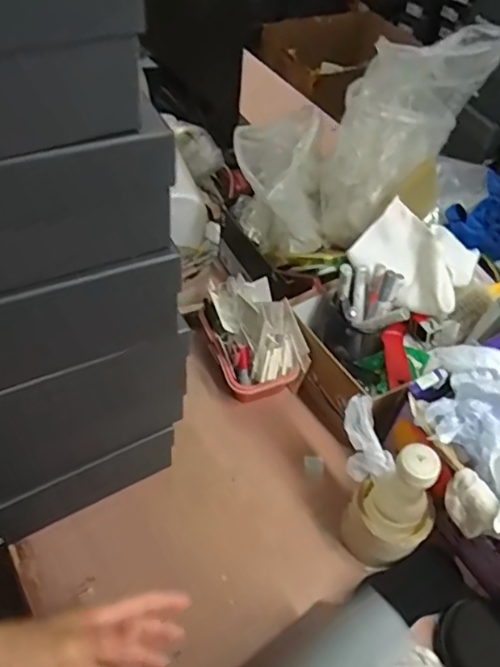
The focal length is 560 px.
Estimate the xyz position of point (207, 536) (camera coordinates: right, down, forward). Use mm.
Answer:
(-49, 237, 655)

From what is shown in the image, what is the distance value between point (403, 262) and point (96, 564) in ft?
1.820

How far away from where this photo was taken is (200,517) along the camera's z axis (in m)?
0.670

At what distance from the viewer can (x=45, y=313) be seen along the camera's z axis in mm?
391

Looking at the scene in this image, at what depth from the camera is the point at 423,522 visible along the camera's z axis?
60.7 cm

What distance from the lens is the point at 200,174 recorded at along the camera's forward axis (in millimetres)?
1053

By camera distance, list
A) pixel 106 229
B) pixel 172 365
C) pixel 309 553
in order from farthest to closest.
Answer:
pixel 309 553 → pixel 172 365 → pixel 106 229

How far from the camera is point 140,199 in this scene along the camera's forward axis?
359mm

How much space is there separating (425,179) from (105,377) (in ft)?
1.963

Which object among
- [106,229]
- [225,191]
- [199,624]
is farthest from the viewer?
[225,191]

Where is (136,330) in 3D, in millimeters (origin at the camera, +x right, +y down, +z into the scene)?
(-91, -2, 454)

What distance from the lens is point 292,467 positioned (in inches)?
28.85

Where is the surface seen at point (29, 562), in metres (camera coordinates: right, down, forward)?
(-0.247, 0.257, 0.631)

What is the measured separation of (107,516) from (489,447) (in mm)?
437

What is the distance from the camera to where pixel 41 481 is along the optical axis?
1.896 feet

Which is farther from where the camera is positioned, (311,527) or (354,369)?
(354,369)

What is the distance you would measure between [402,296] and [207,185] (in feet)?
1.512

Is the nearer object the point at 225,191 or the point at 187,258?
the point at 187,258

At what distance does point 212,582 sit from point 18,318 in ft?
1.278

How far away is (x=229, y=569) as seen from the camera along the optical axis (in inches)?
24.91

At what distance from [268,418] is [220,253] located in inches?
12.81

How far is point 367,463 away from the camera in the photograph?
2.044 feet

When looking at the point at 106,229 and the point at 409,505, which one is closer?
the point at 106,229
